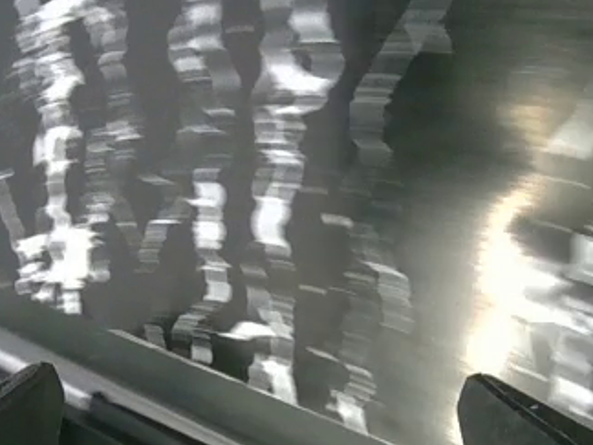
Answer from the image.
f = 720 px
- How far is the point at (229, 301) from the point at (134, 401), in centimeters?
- 9.4 cm
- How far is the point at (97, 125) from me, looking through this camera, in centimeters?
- 34.5 cm
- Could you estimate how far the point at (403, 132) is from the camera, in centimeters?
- 25.6 cm
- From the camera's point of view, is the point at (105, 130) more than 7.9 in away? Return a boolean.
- True
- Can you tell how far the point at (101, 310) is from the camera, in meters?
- 0.360 m
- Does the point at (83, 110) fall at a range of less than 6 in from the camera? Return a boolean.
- False
